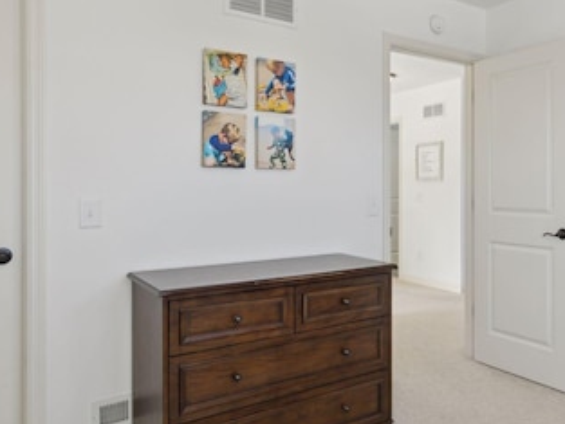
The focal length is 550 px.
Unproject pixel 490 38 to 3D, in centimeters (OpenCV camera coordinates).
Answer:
(152, -127, 377)

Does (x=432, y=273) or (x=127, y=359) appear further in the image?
(x=432, y=273)

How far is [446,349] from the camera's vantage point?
410 cm

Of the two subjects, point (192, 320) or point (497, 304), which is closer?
point (192, 320)

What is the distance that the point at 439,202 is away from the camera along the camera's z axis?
6.52 meters

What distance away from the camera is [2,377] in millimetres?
2488

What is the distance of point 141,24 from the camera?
8.54 ft

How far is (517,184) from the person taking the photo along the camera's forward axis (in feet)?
11.1

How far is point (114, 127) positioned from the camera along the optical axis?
2572 mm

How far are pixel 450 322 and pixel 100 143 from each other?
140 inches

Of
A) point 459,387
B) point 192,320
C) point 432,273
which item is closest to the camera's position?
point 192,320

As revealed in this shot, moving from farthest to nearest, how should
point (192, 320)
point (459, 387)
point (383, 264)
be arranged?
point (459, 387) → point (383, 264) → point (192, 320)

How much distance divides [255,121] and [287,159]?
27 cm

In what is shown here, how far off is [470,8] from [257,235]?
2291 millimetres

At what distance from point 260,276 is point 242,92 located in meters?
0.99

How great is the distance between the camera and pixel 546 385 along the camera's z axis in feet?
10.6

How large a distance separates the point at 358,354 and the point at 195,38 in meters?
1.72

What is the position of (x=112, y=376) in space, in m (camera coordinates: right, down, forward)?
(-0.73, 0.73, 2.61)

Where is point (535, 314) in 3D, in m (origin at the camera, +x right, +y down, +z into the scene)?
(1.62, 0.66, 3.30)

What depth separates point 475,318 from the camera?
379 cm

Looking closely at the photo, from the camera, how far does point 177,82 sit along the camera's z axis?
8.83 ft

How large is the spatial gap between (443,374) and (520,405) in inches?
24.8
